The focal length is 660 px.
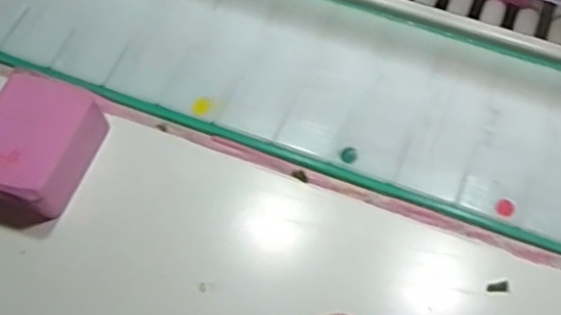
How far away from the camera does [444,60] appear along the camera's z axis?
410mm

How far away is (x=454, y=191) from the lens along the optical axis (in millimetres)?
374

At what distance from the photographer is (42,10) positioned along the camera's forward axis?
454 millimetres

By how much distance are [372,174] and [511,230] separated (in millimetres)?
86

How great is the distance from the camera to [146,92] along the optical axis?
41.8cm

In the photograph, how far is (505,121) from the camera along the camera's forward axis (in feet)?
1.27

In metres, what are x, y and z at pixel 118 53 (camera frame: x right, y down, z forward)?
(-0.102, -0.066, 0.431)

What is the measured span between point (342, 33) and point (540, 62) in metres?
0.13

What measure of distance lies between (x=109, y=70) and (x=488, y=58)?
241mm

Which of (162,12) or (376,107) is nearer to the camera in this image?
(376,107)

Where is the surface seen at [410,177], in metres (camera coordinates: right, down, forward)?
(0.076, 0.012, 0.377)

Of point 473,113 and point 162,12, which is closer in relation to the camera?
point 473,113

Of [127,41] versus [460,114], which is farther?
[127,41]

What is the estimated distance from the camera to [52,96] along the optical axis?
1.263ft

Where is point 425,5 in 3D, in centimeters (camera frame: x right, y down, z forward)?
(10.1, -10.6, 44.8)

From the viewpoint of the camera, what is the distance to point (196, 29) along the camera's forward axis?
0.44 metres

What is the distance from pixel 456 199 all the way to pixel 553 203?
0.06m

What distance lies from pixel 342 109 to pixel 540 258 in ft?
0.48

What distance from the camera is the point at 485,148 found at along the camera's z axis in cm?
38.2

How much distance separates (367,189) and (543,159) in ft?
0.35

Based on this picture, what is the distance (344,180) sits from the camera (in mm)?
389
